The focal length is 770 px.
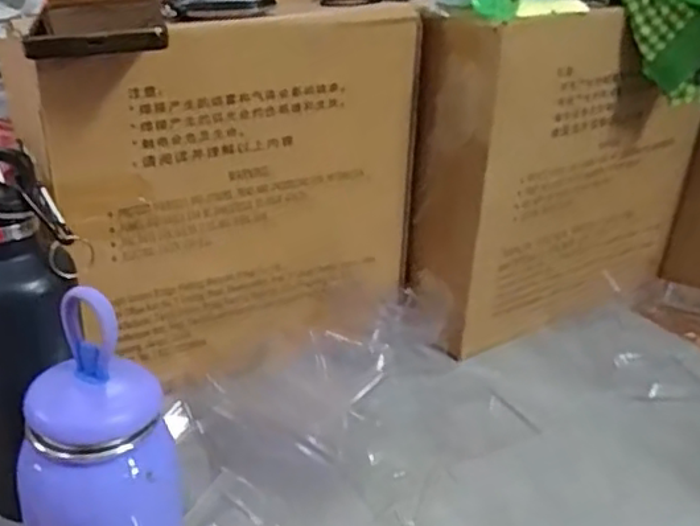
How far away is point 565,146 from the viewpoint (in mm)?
630

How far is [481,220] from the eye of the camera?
604 mm

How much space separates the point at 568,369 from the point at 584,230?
128mm

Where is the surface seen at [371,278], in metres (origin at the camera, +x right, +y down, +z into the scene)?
(0.018, 0.013, 0.645)

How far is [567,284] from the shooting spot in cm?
70.7

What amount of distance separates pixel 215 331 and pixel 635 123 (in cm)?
39.3

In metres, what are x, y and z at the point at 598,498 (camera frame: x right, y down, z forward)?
(0.162, 0.154, 0.520)

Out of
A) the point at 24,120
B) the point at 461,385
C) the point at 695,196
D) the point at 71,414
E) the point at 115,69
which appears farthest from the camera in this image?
the point at 695,196

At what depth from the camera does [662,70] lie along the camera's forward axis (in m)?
0.611

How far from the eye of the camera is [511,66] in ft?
1.832

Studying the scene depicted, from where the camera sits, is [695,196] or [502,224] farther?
[695,196]

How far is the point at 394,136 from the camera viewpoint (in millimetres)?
604

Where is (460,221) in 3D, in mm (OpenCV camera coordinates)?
(87, -33, 621)

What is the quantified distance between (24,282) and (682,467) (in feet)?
1.490

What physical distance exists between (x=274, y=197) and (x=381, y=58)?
12.8 cm

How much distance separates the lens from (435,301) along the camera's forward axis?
653 mm

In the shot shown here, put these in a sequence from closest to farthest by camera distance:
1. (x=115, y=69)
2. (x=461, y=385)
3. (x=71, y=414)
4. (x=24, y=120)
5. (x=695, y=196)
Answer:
(x=71, y=414) < (x=115, y=69) < (x=24, y=120) < (x=461, y=385) < (x=695, y=196)

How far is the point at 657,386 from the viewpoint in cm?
64.1

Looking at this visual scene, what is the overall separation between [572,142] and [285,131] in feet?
0.776

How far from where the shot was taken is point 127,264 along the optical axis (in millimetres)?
531

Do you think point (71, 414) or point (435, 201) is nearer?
point (71, 414)

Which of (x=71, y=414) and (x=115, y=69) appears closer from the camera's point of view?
(x=71, y=414)

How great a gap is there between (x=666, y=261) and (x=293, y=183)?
1.335ft
